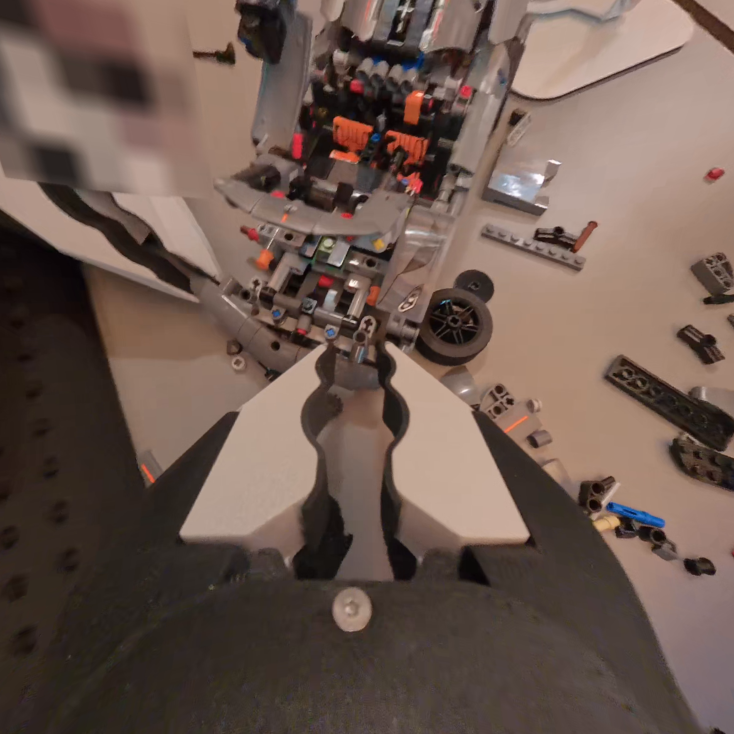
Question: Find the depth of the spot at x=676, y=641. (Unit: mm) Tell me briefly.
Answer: The camera sees the spot at x=676, y=641 at a depth of 151 millimeters.

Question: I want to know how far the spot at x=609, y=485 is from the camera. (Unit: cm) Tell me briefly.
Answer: Relative to the camera, the spot at x=609, y=485 sits at a depth of 16.8 centimeters.

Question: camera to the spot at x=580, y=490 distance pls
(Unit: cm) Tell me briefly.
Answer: Measured from the camera, the spot at x=580, y=490 is 17.1 centimeters away.

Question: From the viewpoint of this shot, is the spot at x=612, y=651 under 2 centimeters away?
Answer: no

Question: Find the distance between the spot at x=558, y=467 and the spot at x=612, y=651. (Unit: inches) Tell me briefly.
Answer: The estimated distance from the spot at x=612, y=651 to the spot at x=558, y=467 is 5.2 inches.

